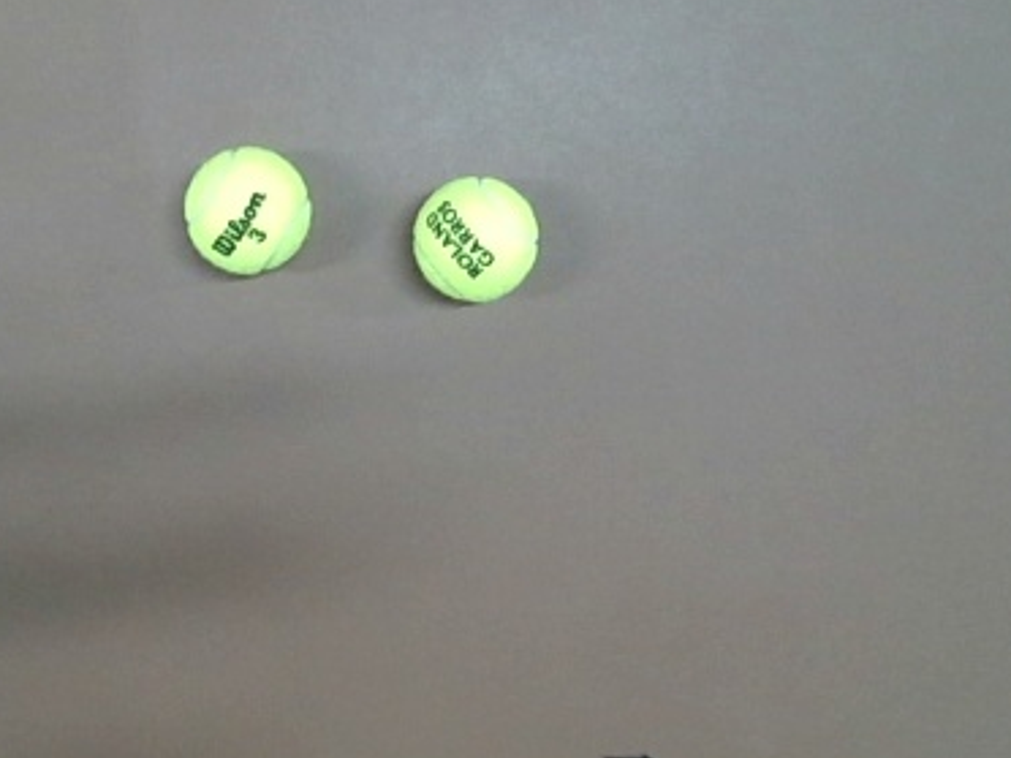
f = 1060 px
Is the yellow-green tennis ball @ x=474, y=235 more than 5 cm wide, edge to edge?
yes
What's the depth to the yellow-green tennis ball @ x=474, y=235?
approximately 55 cm
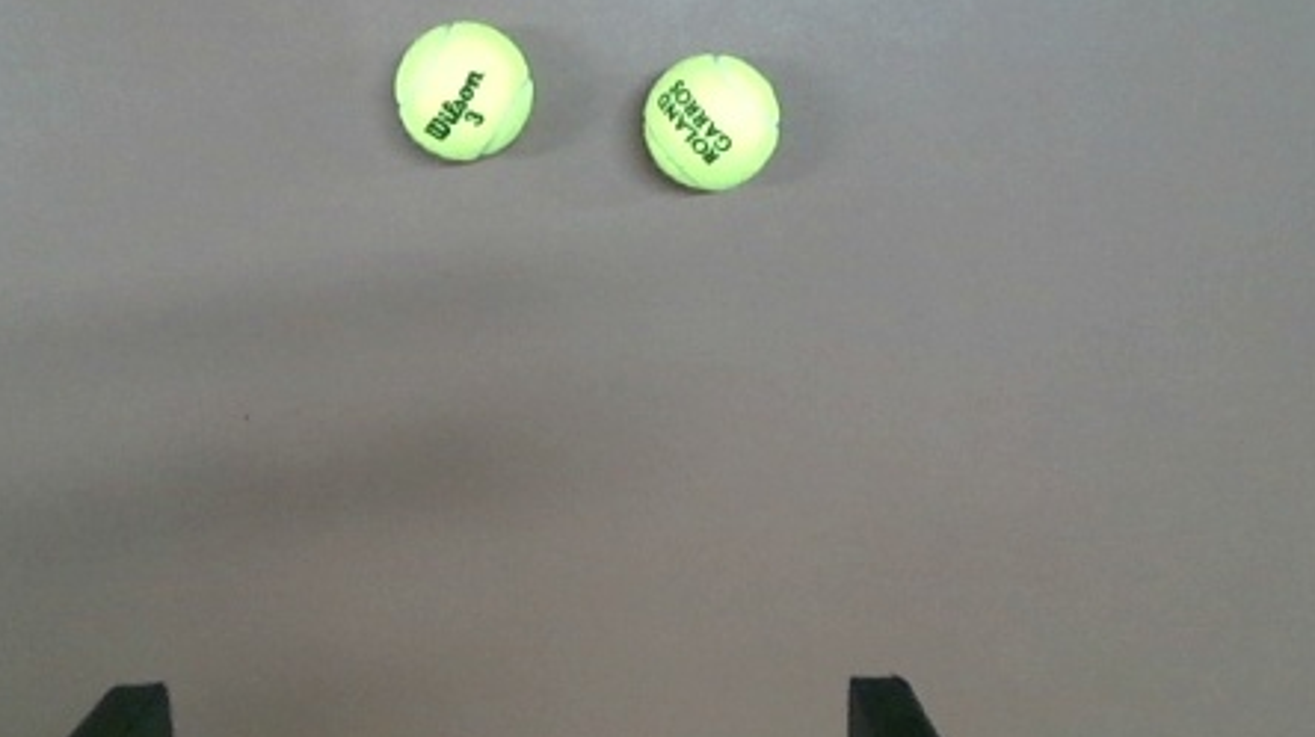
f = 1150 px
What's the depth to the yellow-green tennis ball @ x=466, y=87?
approximately 55 cm
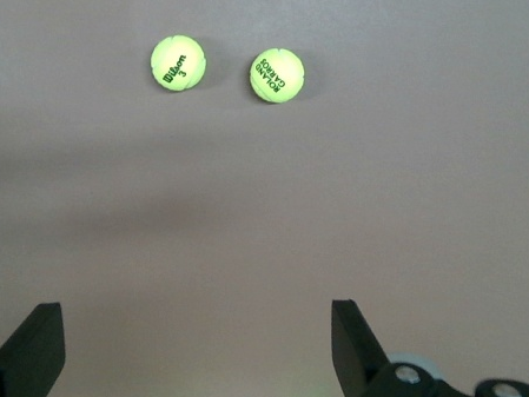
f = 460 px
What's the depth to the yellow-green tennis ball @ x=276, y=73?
approximately 55 cm
